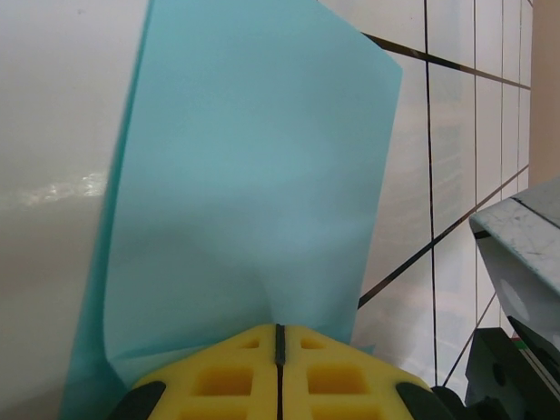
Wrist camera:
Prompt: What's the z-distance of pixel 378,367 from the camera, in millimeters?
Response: About 69 mm

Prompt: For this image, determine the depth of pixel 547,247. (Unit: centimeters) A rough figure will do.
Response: About 6 cm

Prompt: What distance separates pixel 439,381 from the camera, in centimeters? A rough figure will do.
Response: About 23 cm

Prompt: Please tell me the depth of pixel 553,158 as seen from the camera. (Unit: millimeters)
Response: About 519 mm

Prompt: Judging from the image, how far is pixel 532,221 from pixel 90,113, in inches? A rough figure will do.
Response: About 3 in

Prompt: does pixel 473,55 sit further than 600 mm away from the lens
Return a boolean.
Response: False

